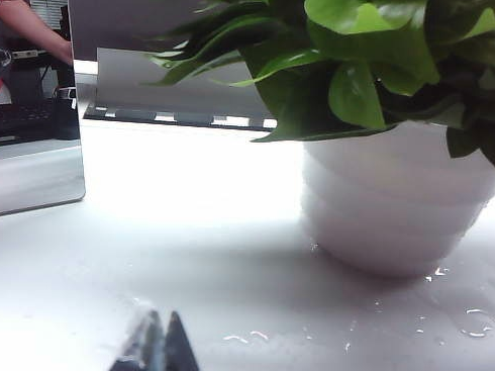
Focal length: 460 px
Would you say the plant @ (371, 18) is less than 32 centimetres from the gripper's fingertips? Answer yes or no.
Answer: yes
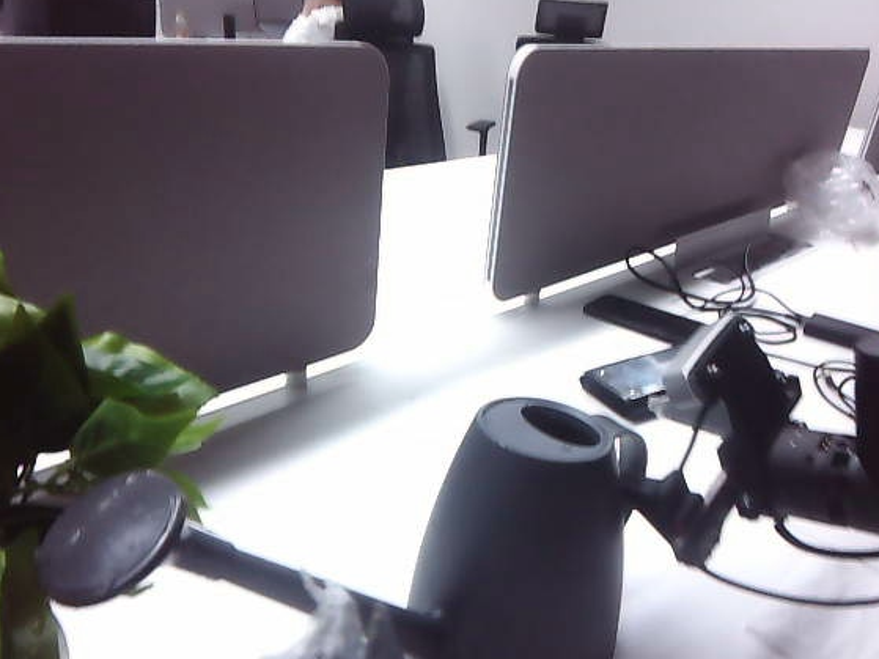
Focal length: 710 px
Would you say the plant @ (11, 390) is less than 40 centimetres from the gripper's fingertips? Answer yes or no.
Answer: yes
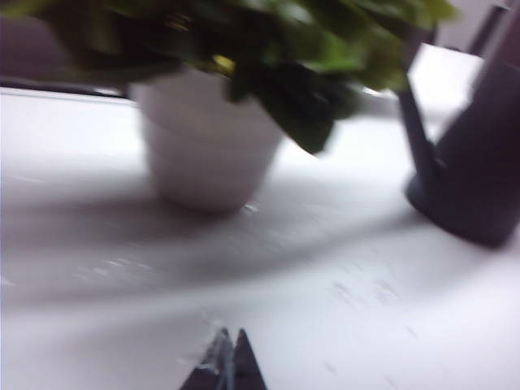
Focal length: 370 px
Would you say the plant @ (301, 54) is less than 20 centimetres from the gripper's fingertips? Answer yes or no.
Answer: yes
